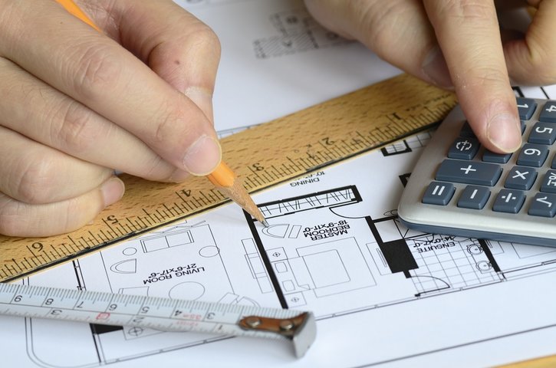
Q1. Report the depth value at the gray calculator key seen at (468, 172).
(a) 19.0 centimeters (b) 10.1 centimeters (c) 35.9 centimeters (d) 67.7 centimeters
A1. (c) 35.9 centimeters

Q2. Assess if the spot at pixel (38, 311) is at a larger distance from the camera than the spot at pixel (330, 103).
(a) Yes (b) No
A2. (b) No

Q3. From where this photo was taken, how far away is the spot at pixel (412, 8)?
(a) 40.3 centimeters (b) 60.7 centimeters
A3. (a) 40.3 centimeters

